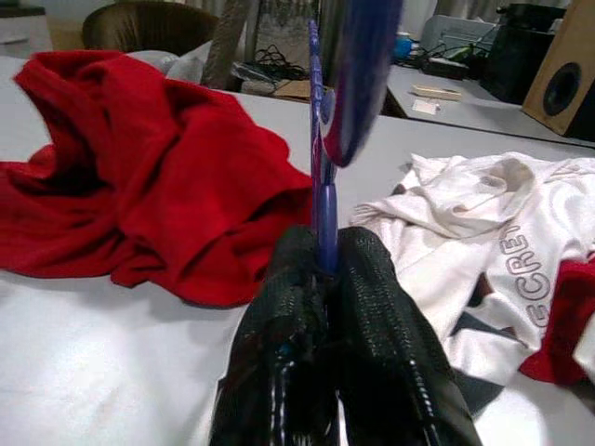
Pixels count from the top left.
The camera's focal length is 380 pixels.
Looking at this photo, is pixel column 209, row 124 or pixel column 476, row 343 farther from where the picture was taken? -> pixel column 209, row 124
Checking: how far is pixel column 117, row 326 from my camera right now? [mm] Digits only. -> 246
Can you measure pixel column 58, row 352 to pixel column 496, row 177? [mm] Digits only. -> 372
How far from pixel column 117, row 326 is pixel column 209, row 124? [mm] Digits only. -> 154
